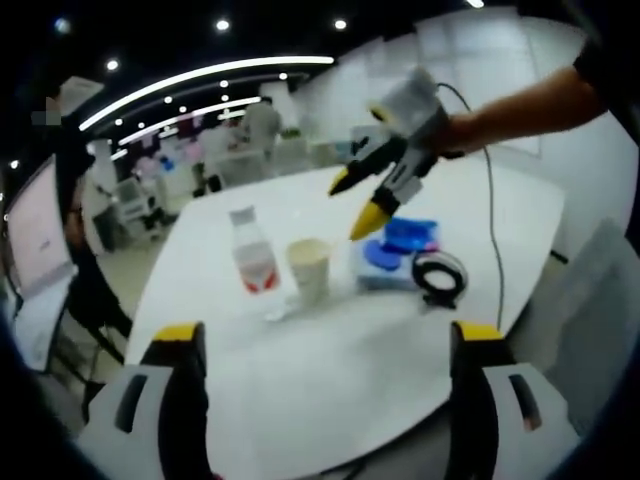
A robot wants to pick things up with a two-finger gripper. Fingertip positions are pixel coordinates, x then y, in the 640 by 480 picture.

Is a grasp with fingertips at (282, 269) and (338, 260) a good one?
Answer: Yes

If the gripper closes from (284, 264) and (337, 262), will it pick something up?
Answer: Yes

